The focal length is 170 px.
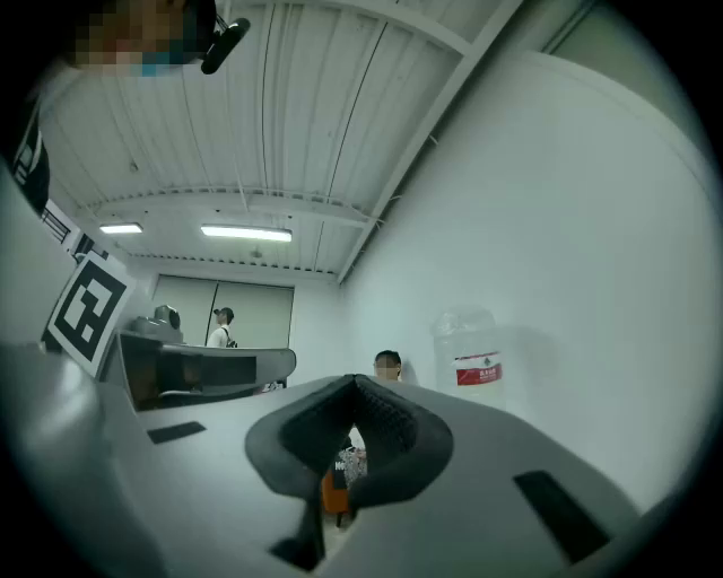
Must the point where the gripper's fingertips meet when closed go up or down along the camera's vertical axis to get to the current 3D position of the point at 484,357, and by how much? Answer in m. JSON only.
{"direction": "down", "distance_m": 0.177}

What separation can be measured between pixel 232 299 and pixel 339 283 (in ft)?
7.567

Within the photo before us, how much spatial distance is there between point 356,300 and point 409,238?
4.908 ft

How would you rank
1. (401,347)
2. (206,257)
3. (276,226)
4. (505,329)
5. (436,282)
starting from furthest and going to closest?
(206,257) → (276,226) → (401,347) → (436,282) → (505,329)

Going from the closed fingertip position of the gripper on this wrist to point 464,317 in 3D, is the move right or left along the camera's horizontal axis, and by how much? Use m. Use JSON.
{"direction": "right", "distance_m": 0.388}

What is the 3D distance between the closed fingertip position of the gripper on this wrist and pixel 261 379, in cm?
7.1

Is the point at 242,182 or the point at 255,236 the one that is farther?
the point at 255,236

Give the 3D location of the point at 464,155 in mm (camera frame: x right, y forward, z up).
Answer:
(680, 847, 873)

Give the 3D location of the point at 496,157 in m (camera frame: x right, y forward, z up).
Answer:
(0.729, 0.637, 0.706)

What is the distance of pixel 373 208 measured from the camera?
5.992 ft

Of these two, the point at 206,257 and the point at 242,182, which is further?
the point at 206,257

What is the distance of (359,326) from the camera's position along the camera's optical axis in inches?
95.19

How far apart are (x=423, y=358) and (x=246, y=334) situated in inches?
128.45

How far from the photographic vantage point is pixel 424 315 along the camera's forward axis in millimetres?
1165

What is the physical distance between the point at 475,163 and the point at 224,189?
244.5cm

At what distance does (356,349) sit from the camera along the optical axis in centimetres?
243.2

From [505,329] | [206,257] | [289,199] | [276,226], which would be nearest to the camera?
[505,329]

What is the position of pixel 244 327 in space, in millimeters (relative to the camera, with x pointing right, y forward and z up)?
(-2303, 2959, -786)

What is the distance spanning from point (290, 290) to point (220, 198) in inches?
88.38

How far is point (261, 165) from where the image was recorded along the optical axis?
4.446 feet

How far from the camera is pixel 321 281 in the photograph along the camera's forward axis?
3550 mm

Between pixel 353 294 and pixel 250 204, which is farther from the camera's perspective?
pixel 353 294

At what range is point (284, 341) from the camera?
3.106 m

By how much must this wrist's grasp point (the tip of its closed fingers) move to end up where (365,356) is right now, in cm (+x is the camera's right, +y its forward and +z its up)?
(6.4, 198.2, -81.3)

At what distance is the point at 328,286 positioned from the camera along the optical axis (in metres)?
3.551

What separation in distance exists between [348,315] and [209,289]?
3.041 metres

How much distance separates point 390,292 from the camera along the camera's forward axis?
1.698m
